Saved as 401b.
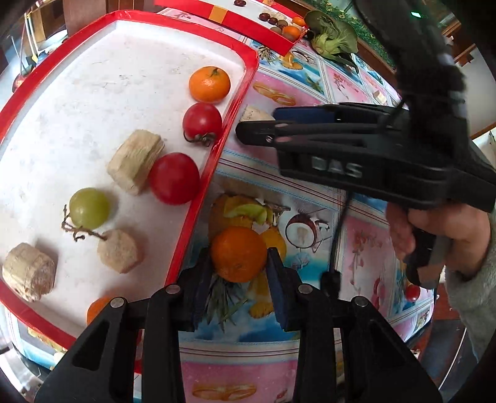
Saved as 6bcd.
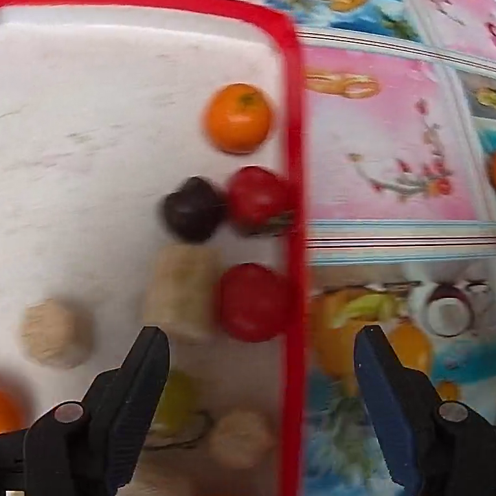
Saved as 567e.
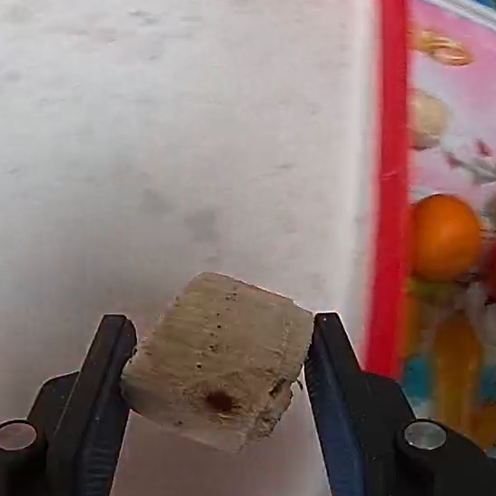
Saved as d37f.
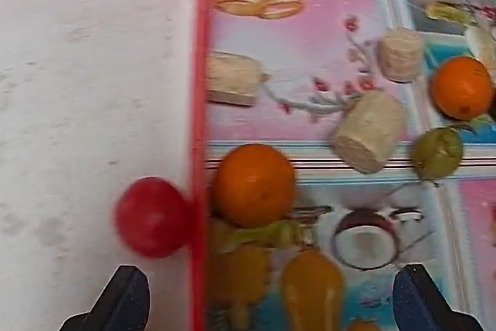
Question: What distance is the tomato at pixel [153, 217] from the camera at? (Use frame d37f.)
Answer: It's roughly 161 millimeters from the lens.

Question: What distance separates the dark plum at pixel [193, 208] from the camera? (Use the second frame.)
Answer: Estimated at 165 millimeters.

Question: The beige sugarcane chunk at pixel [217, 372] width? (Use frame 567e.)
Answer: Best guess: 29 millimeters.

